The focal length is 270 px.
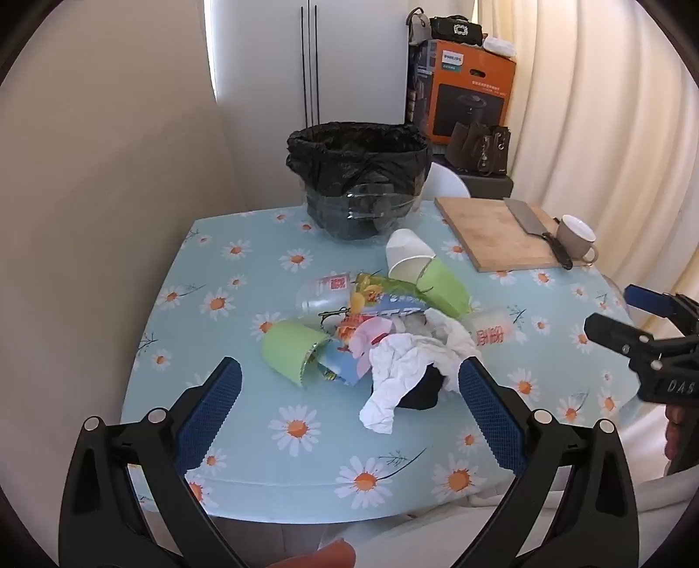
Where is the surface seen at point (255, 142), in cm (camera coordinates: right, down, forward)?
(-49.8, -76.1, 123.9)

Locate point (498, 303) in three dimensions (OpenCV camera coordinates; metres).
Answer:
(0.248, 0.033, 0.398)

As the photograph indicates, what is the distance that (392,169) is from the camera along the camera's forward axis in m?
0.364

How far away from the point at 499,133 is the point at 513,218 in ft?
2.181

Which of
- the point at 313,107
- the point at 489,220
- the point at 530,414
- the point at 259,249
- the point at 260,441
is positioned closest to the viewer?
the point at 530,414

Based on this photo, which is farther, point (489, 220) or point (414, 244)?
point (489, 220)

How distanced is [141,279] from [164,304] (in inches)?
3.03

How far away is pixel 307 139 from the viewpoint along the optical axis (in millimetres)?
444

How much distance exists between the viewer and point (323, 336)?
0.303 metres

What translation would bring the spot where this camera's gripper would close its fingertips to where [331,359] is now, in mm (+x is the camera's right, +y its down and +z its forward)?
(-20, 53, 174)

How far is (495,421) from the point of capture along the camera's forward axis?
7.4 cm

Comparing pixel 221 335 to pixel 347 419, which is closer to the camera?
pixel 347 419

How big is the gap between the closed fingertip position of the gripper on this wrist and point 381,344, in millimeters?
150

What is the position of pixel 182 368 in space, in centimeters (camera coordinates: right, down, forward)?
(-23.5, 11.9, 31.5)

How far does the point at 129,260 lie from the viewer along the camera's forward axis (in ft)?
1.183

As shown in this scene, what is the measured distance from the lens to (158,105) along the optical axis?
395 mm

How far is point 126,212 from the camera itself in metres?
0.348

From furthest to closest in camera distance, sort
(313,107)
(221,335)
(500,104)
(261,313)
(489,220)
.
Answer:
(313,107) → (500,104) → (489,220) → (261,313) → (221,335)

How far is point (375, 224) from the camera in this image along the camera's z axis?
1.475 feet

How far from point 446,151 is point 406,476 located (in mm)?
1238

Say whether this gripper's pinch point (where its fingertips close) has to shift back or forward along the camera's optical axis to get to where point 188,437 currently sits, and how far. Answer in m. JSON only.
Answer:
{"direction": "back", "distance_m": 0.069}

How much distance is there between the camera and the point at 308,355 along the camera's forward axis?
0.919 feet

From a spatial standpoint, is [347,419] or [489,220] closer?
[347,419]

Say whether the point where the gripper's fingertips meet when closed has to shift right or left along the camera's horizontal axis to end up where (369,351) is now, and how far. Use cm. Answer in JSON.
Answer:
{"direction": "right", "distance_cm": 2.4}

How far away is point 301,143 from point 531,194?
109.6 centimetres

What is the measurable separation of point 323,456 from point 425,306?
219 millimetres

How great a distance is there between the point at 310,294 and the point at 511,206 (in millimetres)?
583
